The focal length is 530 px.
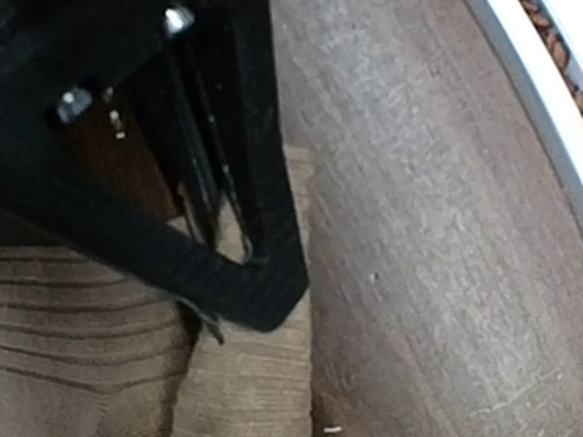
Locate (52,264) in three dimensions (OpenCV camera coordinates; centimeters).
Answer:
(-6.2, 1.2, 12.8)

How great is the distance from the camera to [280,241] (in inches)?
4.17

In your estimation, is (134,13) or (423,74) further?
(423,74)

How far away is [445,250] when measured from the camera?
13.1cm

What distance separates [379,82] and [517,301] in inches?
2.68

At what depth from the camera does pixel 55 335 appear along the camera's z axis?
127 millimetres

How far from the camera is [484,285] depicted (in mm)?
131

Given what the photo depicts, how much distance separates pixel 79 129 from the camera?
13.2cm

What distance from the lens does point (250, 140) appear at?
3.76 inches

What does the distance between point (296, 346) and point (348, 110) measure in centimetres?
6.0

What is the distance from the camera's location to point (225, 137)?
99 mm

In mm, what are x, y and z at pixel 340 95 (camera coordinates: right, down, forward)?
(13, -32, 134)

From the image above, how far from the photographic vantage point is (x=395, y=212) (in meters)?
0.132

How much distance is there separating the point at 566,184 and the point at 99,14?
125 millimetres

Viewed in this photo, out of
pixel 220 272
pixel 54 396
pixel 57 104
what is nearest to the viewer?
pixel 57 104

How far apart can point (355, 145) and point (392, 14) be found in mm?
39

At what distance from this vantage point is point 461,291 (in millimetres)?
130

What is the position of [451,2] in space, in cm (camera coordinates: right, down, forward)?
(4.6, -6.0, 13.7)

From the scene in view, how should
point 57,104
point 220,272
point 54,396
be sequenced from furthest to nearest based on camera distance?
point 54,396 → point 220,272 → point 57,104

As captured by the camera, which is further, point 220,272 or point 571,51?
point 571,51

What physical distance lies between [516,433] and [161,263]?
10.6cm

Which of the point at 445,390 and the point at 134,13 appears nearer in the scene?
the point at 134,13

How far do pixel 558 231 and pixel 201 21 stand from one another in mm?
107
